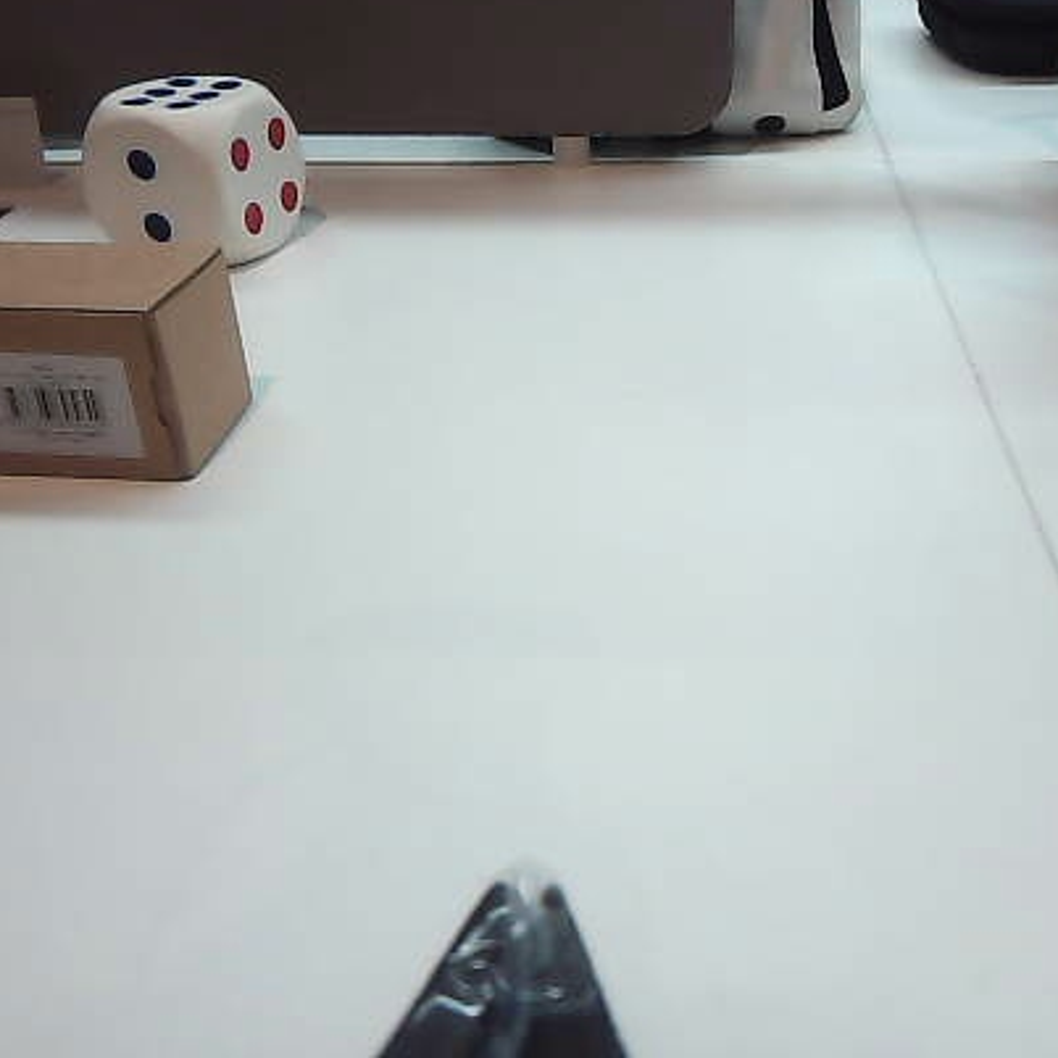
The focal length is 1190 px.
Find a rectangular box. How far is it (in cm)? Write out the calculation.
Pixel: (3, 359)
Edge pixels: (11, 472), (16, 246)
Size in the image = sqrt((16 - 11)^2 + (472 - 246)^2) = 226 px
Real size: about 8.7 cm
Distance from the camera = focal length * real size / size in the image = 1190 * 8.7 / 226 = 45.8 cm
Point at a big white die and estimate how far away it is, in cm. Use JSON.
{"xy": [190, 156], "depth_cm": 58.1}
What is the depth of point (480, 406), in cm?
48.4
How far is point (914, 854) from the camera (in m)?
0.285
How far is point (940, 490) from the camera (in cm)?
42.2
